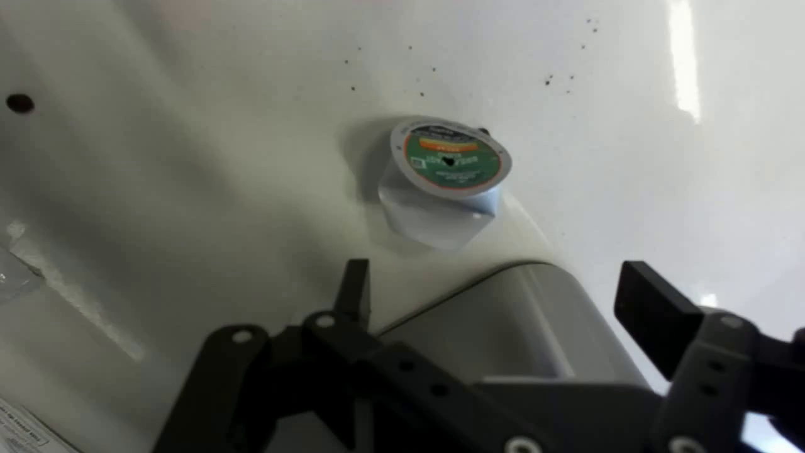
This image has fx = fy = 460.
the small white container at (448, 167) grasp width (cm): 4.8
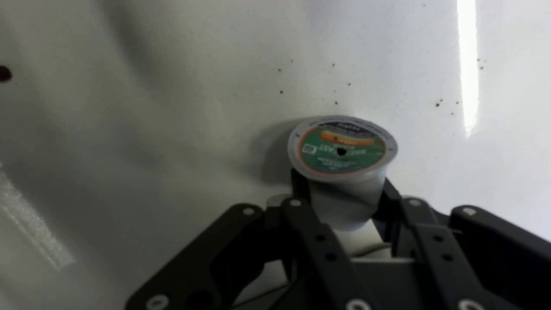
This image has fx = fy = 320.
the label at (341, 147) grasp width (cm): 4.0
